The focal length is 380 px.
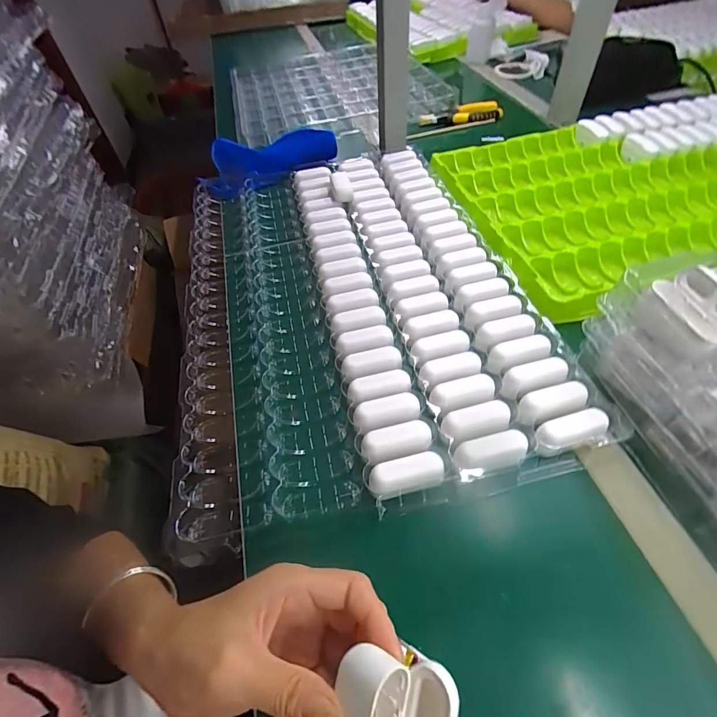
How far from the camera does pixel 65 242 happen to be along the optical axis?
0.782 m

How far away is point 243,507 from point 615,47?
1.126m

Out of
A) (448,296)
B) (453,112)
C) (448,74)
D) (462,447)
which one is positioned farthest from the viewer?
(448,74)

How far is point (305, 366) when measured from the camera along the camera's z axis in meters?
0.422

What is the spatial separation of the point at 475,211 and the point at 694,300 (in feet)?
1.012

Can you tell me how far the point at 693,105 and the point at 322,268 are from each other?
704mm

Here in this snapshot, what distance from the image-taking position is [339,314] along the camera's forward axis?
43.6 cm

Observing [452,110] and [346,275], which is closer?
[346,275]

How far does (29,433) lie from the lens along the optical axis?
79.7 centimetres

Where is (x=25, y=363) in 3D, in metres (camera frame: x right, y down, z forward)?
(-0.619, 0.009, 0.711)

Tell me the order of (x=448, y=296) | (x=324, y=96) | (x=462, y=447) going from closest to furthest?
(x=462, y=447) < (x=448, y=296) < (x=324, y=96)

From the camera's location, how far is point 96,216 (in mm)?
922

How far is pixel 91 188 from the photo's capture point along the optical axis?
3.102 feet

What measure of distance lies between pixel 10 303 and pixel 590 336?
0.842m

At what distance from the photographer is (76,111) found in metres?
0.891

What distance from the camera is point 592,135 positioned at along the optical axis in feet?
2.184

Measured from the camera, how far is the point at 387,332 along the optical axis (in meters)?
0.414

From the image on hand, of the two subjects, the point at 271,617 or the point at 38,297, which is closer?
the point at 271,617

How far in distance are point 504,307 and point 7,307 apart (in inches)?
30.57

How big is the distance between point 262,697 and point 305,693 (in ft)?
0.065

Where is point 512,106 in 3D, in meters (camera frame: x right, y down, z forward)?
(0.304, -0.495, 0.752)

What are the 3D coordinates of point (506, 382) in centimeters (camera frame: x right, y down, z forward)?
(14.3, 2.3, 36.9)

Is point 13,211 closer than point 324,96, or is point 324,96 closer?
point 13,211
